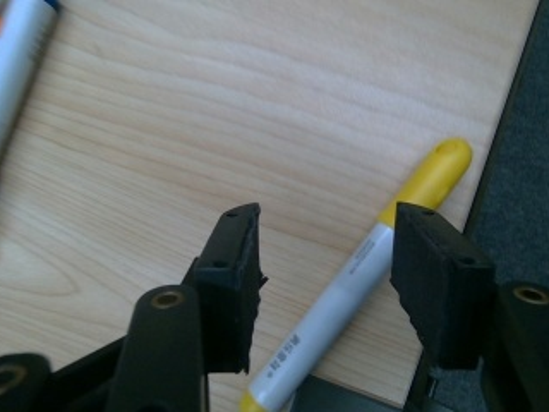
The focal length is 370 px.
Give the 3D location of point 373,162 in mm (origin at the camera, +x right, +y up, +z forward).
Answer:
(43, 19, 160)

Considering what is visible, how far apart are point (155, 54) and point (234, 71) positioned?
1.49 inches

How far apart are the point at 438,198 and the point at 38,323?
174mm

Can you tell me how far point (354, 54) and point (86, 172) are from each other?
0.13 meters

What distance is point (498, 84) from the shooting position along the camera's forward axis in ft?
0.53

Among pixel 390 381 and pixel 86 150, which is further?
pixel 86 150

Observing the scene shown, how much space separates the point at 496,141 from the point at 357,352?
0.11 metres

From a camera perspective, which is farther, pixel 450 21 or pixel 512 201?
pixel 512 201

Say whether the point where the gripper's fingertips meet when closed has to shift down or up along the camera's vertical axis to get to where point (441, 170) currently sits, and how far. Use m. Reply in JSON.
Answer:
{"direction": "up", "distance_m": 0.021}

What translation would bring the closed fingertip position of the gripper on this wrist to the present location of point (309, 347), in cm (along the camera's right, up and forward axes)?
(-0.2, -4.8, 3.1)

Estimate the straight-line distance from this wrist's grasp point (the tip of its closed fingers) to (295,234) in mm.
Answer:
48

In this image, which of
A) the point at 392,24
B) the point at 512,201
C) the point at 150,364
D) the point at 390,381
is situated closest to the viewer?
the point at 150,364

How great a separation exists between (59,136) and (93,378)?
0.14 metres

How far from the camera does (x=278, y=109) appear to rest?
167mm

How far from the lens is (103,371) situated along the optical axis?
6.6 cm

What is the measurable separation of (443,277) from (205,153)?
121 mm

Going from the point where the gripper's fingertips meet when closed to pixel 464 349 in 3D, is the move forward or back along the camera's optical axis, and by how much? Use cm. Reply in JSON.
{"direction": "back", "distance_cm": 4.0}

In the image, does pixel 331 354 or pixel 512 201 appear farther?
pixel 512 201

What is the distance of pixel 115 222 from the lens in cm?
16.5

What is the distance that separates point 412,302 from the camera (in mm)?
84

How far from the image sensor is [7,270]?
6.53 inches

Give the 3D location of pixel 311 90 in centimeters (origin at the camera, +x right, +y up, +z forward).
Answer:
(1.7, 5.2, 16.7)

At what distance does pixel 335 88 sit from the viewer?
166 millimetres

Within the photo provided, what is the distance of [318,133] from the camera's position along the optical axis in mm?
164

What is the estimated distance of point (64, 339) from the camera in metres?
0.16

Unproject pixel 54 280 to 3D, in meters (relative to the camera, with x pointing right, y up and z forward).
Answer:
(-0.094, -0.032, 0.164)

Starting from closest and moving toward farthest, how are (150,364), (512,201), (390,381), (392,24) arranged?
(150,364) < (390,381) < (392,24) < (512,201)
